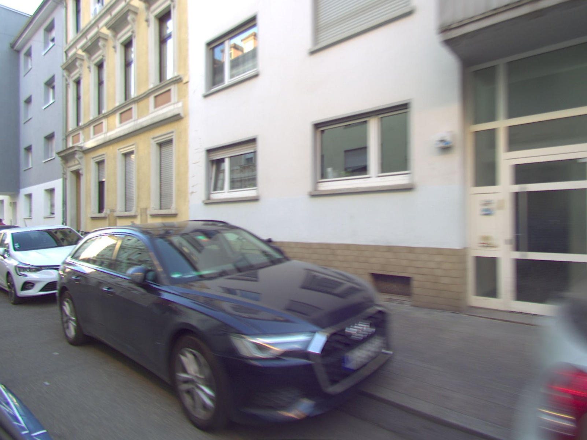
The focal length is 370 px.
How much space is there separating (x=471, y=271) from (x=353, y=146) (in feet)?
18.6

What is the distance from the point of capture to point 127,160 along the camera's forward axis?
12960mm

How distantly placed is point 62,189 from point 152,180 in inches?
326

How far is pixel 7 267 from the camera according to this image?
7.30 m

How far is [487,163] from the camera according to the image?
533 cm

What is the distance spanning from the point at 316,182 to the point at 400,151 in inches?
207

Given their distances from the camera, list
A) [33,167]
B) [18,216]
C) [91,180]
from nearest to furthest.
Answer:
1. [91,180]
2. [33,167]
3. [18,216]

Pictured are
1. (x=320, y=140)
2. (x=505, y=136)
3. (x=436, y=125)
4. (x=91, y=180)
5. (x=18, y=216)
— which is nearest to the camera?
(x=505, y=136)

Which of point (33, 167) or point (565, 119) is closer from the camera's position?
point (565, 119)

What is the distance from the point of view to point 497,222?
5155mm

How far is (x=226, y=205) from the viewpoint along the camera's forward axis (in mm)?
8800

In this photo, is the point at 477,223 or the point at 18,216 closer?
the point at 477,223

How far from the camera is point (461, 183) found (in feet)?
17.0

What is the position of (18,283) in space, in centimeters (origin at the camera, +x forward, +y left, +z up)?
(689, 511, -116)

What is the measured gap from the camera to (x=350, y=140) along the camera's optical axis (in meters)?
9.92

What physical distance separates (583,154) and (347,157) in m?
5.87

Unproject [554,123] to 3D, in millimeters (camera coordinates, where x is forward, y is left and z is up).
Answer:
(4841, -3491, 1256)

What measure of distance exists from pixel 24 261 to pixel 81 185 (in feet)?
35.7

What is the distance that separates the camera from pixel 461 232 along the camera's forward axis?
516 centimetres

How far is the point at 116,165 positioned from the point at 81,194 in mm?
3386

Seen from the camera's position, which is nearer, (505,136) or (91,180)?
(505,136)

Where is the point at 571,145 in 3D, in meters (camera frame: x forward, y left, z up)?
(4.57, -3.52, 0.92)

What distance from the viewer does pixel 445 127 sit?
5.30 meters
